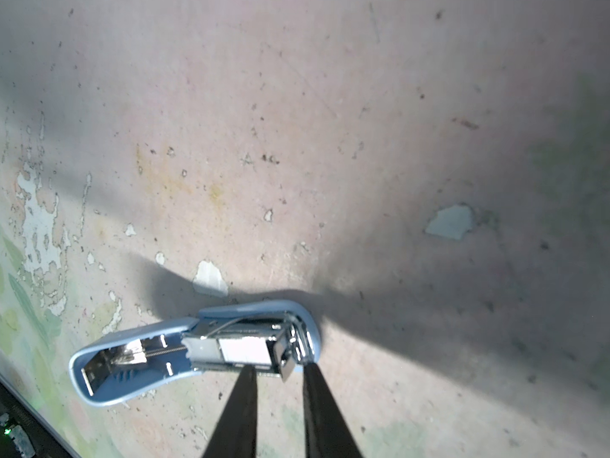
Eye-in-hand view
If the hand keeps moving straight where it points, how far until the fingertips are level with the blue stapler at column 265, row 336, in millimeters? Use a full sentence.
The along-axis distance from the fingertips to the blue stapler at column 265, row 336 works out to 14 millimeters.

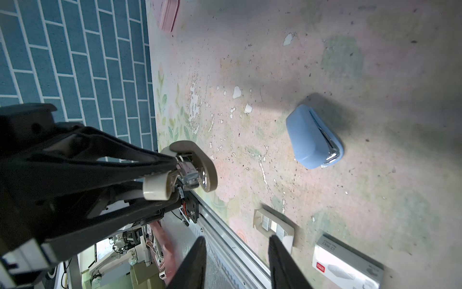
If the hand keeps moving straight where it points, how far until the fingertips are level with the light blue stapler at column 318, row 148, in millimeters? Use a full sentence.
The along-axis distance from the fingertips to the light blue stapler at column 318, row 148 works out to 61 millimeters.

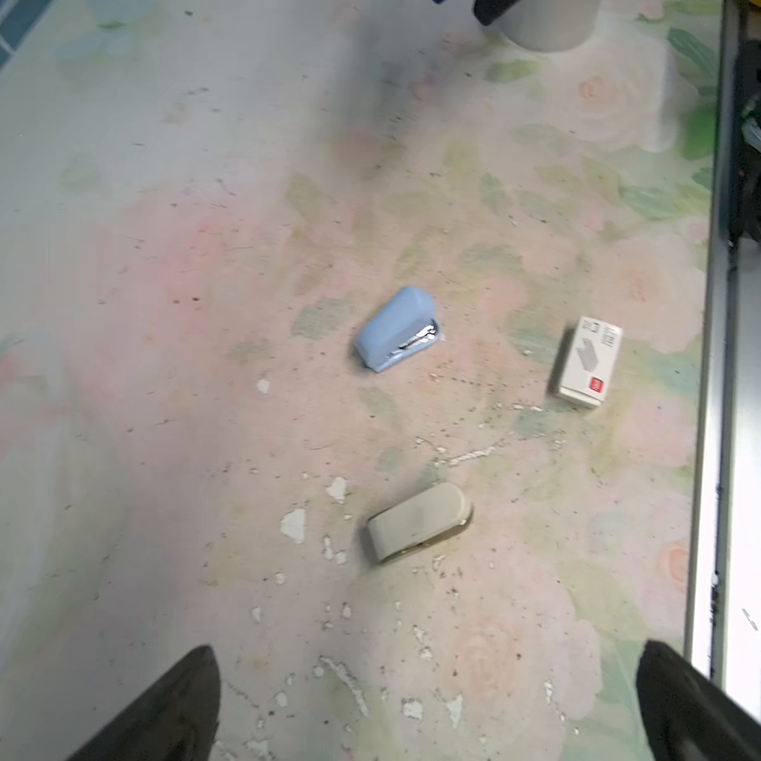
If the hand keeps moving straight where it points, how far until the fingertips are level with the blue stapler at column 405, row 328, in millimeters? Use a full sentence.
The along-axis distance from the fingertips to the blue stapler at column 405, row 328 works out to 219 millimeters.

